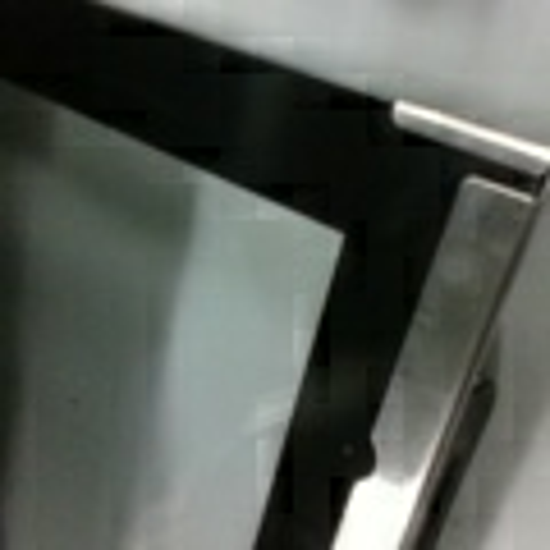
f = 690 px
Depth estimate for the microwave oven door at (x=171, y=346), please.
21.1 centimeters.
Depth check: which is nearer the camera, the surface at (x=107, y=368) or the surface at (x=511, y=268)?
The surface at (x=511, y=268).
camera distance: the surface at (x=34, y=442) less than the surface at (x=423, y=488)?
No.
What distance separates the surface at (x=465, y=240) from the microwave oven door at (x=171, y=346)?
12.2 centimeters.
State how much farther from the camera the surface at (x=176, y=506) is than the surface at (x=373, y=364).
10.4 centimeters.
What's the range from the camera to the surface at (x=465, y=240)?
11.0 centimeters.
